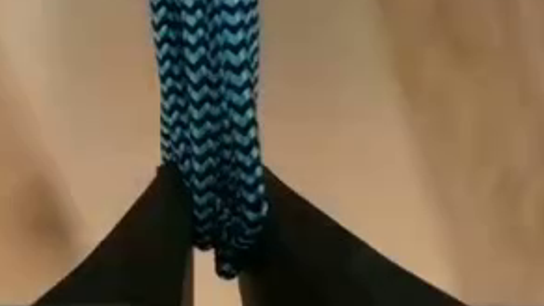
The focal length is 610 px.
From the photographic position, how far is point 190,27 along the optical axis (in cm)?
8.6

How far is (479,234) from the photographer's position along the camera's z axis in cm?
15.9

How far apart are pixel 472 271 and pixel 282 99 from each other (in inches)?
2.53

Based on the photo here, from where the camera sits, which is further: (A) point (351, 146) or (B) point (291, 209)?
(A) point (351, 146)

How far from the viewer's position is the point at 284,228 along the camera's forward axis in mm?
82

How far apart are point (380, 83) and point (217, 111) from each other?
6.4 cm

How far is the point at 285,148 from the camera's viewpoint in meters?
0.151

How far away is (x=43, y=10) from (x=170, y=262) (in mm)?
92

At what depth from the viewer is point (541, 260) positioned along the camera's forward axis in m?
0.161

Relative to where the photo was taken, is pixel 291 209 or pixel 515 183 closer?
pixel 291 209

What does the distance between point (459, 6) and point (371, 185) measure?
0.152 ft

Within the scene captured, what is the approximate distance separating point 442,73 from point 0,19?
10.5 centimetres

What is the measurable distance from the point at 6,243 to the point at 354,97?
10.2cm

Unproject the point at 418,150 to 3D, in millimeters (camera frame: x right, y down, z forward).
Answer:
(33, -1, 151)

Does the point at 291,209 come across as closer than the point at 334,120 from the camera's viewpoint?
Yes

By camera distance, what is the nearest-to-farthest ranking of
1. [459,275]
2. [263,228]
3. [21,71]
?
[263,228], [21,71], [459,275]

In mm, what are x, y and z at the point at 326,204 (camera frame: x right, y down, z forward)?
(13, 12, 156)

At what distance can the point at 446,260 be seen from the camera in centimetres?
16.2

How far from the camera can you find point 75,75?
144 mm

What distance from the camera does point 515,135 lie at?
14.9 cm

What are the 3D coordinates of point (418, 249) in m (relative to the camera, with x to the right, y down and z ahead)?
(0.035, 0.023, 0.161)

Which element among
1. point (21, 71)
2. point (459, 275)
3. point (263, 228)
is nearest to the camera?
point (263, 228)

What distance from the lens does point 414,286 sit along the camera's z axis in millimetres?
70
